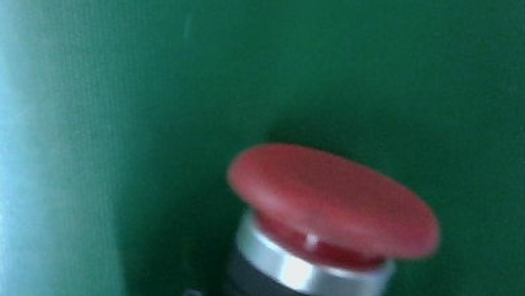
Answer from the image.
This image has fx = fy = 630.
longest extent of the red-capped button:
4 centimetres
